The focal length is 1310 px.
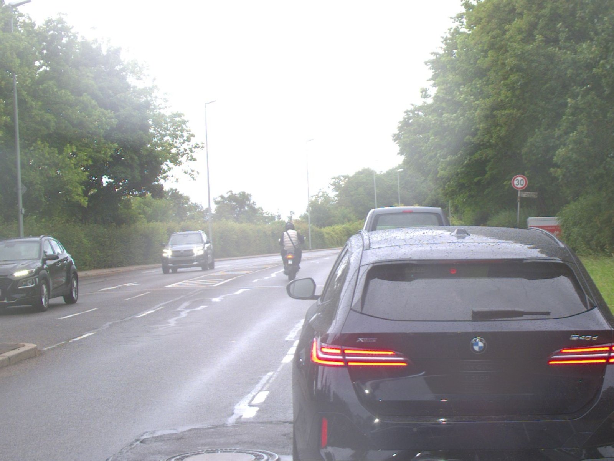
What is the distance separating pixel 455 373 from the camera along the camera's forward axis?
6101 millimetres

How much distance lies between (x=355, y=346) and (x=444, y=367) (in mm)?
429

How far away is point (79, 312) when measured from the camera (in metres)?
24.9

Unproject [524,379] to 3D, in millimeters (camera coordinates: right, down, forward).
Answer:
(1013, 688, 6099)

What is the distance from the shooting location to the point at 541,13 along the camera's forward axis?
3181 cm

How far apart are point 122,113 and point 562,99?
33.7 metres

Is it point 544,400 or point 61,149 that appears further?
point 61,149

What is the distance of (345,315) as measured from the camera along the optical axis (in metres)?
6.21

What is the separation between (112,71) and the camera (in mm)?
66423

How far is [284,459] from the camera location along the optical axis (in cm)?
617

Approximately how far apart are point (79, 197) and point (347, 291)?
2436 inches

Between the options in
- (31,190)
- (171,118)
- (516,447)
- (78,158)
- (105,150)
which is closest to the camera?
(516,447)

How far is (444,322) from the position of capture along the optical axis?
6146 mm

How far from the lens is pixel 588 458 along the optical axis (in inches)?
243

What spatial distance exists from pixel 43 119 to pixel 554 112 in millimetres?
26164

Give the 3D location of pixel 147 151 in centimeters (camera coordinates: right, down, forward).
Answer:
(-802, -394, 6604)

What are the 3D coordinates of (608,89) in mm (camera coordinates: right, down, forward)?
(7002, -3244, 30377)

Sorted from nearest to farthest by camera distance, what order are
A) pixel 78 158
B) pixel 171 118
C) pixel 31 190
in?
pixel 31 190 < pixel 78 158 < pixel 171 118

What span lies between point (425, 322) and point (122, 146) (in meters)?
55.9

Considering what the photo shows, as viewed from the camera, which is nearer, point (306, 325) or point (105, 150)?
point (306, 325)

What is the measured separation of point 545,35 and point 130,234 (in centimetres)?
3829

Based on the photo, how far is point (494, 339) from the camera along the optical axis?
611 cm

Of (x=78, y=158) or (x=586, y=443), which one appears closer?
(x=586, y=443)
